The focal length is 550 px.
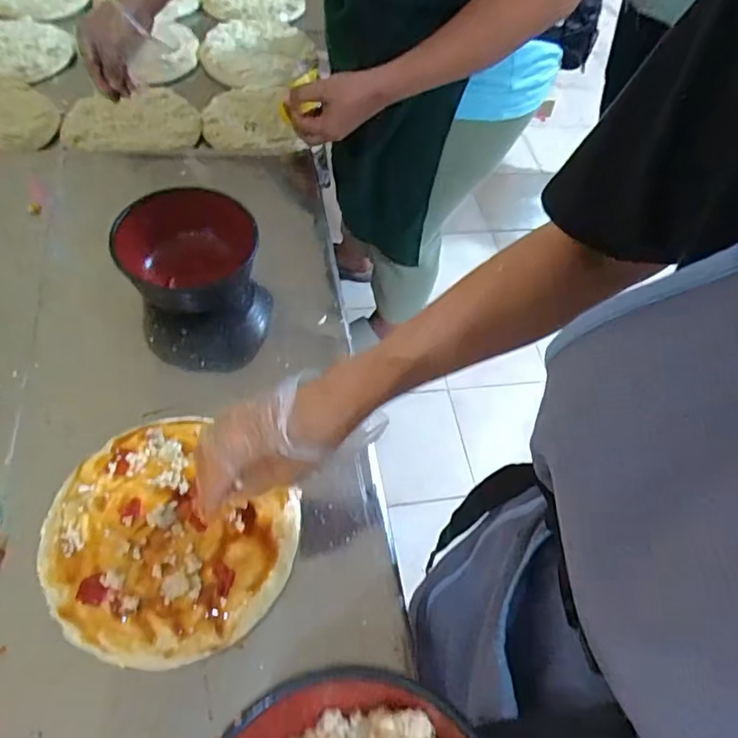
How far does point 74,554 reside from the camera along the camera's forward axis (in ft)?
1.393

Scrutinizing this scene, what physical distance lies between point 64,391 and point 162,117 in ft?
1.733

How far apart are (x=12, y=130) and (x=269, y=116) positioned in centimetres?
38.5

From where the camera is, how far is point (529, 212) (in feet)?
6.371

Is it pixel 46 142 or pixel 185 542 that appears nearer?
pixel 185 542

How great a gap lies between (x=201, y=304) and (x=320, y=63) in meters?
0.669

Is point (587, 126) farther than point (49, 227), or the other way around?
point (587, 126)

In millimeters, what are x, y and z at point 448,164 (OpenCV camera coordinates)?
(132, -339, 911)

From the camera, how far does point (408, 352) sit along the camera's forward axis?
0.367m

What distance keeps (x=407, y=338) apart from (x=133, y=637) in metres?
0.297

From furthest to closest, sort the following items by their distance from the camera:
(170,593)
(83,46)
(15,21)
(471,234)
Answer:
(471,234) → (15,21) → (83,46) → (170,593)

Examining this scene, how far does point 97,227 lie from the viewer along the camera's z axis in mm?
630

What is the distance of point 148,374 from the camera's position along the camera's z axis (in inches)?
23.34

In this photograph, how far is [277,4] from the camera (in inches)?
43.35

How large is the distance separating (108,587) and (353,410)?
0.776ft

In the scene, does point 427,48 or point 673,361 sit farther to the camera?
point 427,48

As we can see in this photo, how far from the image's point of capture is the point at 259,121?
34.31 inches

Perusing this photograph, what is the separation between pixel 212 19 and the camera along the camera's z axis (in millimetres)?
1099

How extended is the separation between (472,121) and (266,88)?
36.2cm

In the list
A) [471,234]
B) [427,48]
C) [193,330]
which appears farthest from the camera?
[471,234]

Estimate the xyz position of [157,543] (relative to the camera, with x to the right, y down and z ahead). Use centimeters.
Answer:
(-16.7, 13.8, 43.4)

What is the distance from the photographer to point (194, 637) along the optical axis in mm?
409

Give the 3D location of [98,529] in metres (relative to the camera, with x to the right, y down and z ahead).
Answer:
(-0.214, 0.128, 0.436)
